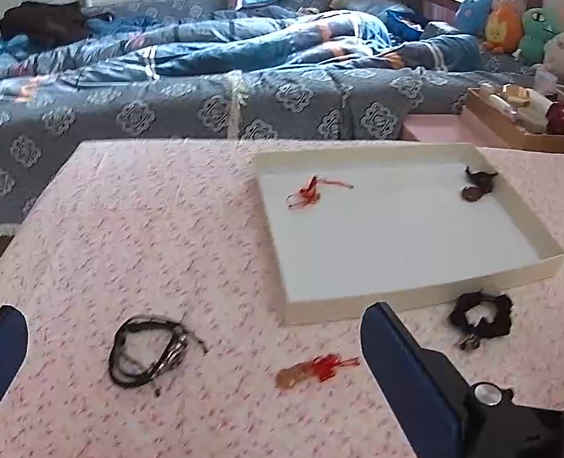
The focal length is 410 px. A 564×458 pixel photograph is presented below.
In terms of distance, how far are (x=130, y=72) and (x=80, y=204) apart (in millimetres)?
1048

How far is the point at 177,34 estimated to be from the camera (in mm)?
1463

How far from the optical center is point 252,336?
1.111 feet

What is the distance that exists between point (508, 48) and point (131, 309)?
150.0cm

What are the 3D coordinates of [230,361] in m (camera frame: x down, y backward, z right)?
(0.108, -0.317, -0.038)

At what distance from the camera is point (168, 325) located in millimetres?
334

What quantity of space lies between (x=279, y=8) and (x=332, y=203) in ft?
6.416

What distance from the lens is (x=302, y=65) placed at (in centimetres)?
124.3

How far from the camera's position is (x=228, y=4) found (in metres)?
2.168

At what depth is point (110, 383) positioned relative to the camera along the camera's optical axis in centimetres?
28.9

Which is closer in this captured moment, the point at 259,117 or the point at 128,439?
the point at 128,439

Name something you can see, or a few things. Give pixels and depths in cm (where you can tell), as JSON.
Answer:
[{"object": "coiled black cord necklace", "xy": [149, 349]}, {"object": "dark brown teardrop pendant", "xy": [479, 185], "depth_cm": 51.8}, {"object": "fuzzy black scrunchie", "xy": [480, 313], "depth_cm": 36.5}, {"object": "red knotted cord charm", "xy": [314, 192]}, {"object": "white tray", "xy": [416, 299], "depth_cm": 35.7}, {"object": "red tasselled charm", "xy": [314, 369], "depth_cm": 31.4}]

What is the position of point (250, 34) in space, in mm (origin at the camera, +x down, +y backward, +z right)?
(-773, -1502, -102)

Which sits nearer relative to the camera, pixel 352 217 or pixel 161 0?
pixel 352 217

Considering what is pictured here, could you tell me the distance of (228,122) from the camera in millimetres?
846

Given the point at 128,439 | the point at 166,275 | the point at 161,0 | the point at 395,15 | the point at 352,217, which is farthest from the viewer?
the point at 161,0

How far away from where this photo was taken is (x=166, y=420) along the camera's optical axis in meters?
0.272

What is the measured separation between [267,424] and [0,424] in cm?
21.0
